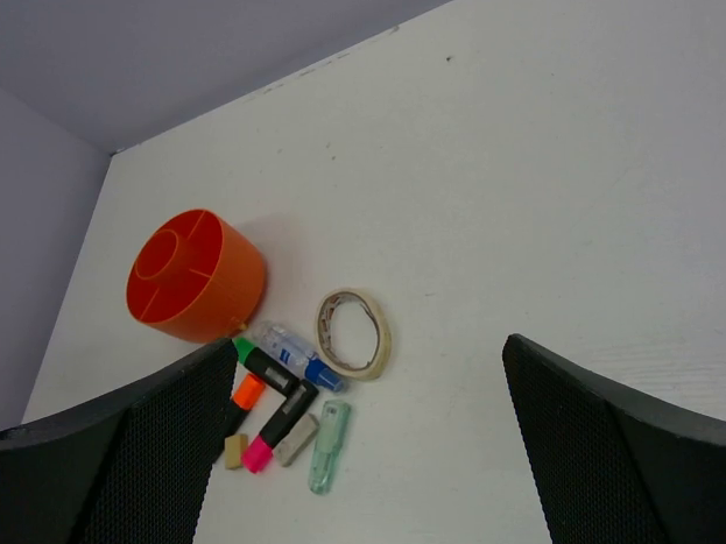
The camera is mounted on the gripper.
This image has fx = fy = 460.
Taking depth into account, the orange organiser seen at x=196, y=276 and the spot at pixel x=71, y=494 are 18.6 inches apart.
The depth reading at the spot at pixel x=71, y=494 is 2.7 inches.
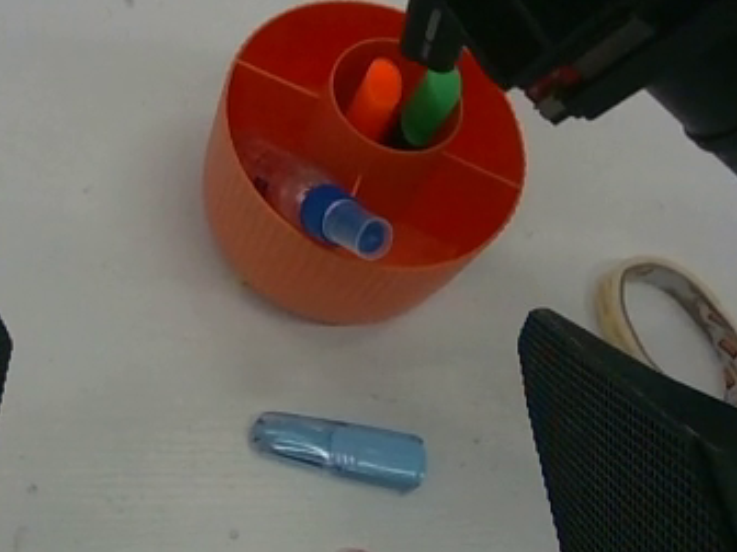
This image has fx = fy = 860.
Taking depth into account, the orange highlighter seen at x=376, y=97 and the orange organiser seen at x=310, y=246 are 2.7 inches apart.
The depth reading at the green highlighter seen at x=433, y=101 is 14.6 inches.
